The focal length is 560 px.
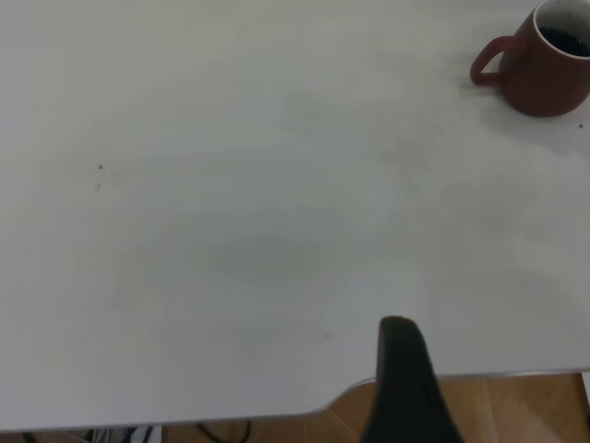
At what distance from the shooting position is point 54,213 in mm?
520

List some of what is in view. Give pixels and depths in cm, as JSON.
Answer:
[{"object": "red cup", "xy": [546, 59], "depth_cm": 51.9}]

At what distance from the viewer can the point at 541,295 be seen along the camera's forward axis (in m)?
0.501

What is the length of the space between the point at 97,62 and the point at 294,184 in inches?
9.90

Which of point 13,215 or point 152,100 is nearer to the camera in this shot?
point 13,215

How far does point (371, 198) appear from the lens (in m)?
0.538

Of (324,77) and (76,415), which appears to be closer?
(76,415)

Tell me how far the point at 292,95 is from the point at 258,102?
0.120ft

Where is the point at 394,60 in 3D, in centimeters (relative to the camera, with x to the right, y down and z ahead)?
(10.0, -18.2, 61.3)

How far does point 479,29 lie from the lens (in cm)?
63.7

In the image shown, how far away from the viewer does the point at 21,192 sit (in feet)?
1.732

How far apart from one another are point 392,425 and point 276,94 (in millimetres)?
532

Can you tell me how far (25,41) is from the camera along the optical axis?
607 mm

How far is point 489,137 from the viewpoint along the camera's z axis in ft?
1.882

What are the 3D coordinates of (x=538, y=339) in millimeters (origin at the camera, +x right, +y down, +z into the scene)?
(201, 94, 483)

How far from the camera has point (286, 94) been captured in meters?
0.588

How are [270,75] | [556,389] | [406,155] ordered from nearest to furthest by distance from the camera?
[406,155], [270,75], [556,389]

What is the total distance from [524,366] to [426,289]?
0.100 meters
